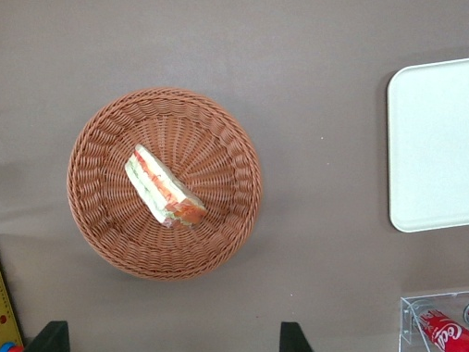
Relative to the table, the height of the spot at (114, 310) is 0.00 meters.
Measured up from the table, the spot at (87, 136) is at 0.06 meters.
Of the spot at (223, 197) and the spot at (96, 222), the spot at (223, 197) is lower.
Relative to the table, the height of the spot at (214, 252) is 0.04 meters.
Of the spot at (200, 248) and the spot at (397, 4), the spot at (397, 4) is lower.
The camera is 0.59 meters above the table.
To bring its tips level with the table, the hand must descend 0.44 meters.
